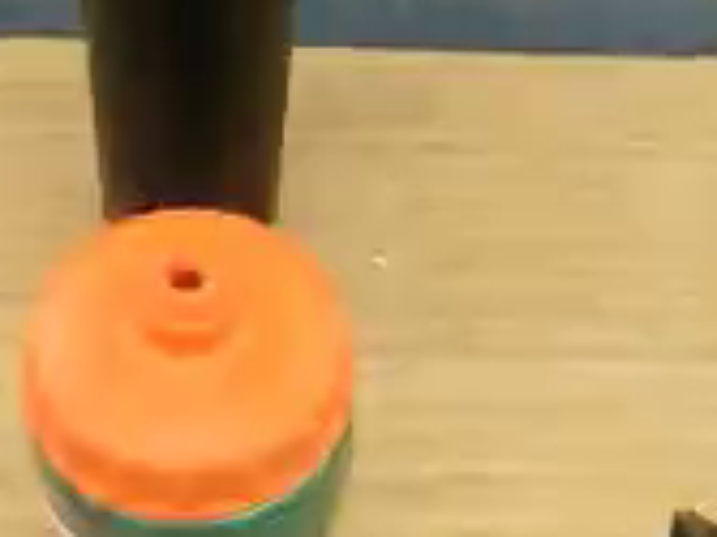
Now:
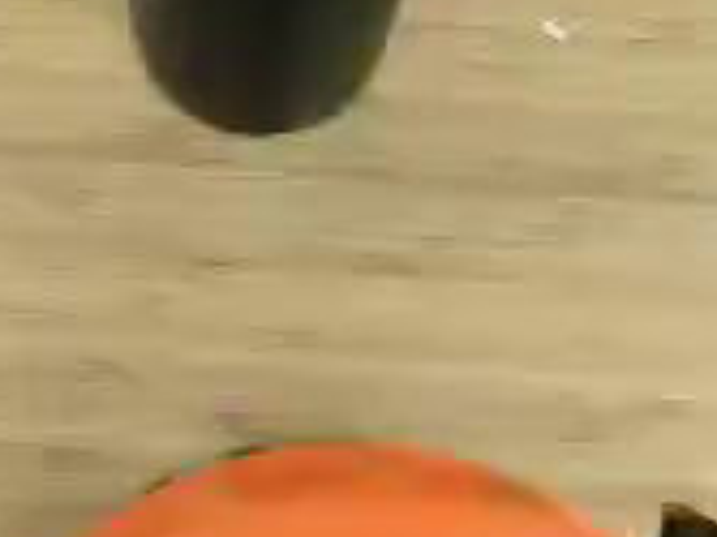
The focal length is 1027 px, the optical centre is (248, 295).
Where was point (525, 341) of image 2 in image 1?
[373, 443]
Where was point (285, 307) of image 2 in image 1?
hidden
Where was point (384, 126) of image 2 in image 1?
hidden
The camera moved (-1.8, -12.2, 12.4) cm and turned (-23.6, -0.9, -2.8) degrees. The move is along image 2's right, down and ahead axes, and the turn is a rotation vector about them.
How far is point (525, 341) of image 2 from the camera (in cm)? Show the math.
Same point in image 1: (373, 443)
Lens distortion: small
Corrected for the turn = (373, 443) rotated by (23.6, 0.9, 2.8) degrees = (396, 19)
Shift in y = 19 - 341 = -322 px
Pixels from centre = 19 - 295 = -276 px
Depth = (focal length × move down - pixels from centre × move ahead) / shift = (1027 × (-12.2) - (-276) × 12.4) / (-322) = (-12529.4 - (-3422.4)) / (-322) = -9107 / (-322) = 28.3 cm
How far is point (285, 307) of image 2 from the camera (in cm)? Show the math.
Same point in image 1: hidden, so can't triangulate
Estimated depth ≈ 28.2 cm
